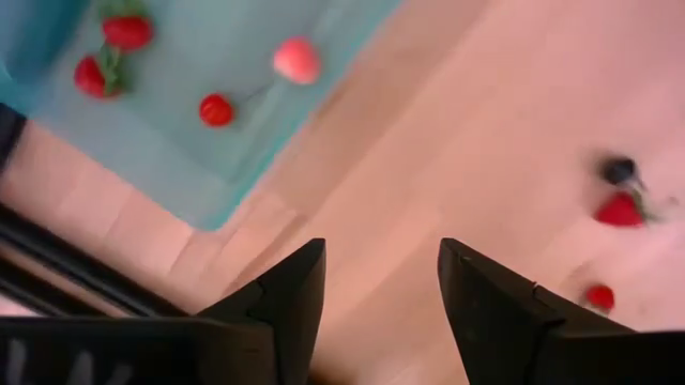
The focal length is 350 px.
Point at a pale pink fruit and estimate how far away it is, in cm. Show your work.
Location: (295, 58)
Edges: (279, 47), (318, 73)
Size in the image = √((318 - 279)² + (73 - 47)²) = 47 px
Physical size ≈ 3.4 cm
Depth = focal length · physical size / size in the image = 350 · 3.4 / 47 = 25.3 cm
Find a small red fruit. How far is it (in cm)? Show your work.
Location: (215, 106)
Edges: (203, 99), (227, 123)
Size in the image = √((227 - 203)² + (123 - 99)²) = 34 px
Physical size ≈ 2.5 cm
Depth = focal length · physical size / size in the image = 350 · 2.5 / 34 = 25.7 cm
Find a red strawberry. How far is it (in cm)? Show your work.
Location: (622, 213)
Edges: (621, 191), (621, 226)
Size in the image = 226 - 191 = 35 px
Physical size ≈ 3.0 cm
Depth = focal length · physical size / size in the image = 350 · 3.0 / 35 = 30.0 cm
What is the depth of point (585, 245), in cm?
33.3
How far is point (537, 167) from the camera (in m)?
0.304
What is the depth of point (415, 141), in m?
0.295
